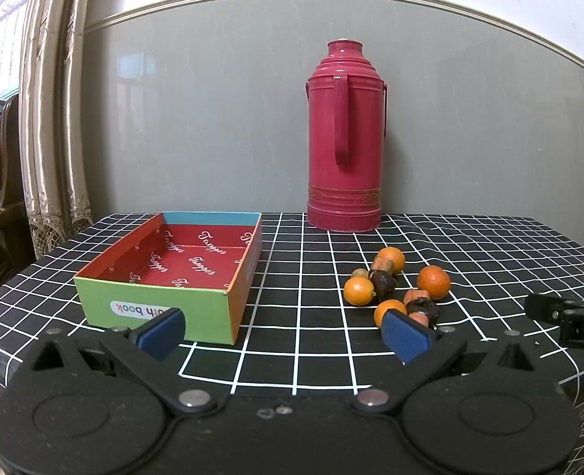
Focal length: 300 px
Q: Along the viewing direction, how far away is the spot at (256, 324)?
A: 293 millimeters
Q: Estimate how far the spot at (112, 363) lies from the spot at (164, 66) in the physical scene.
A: 741 millimeters
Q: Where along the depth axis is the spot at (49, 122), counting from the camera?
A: 506 millimeters
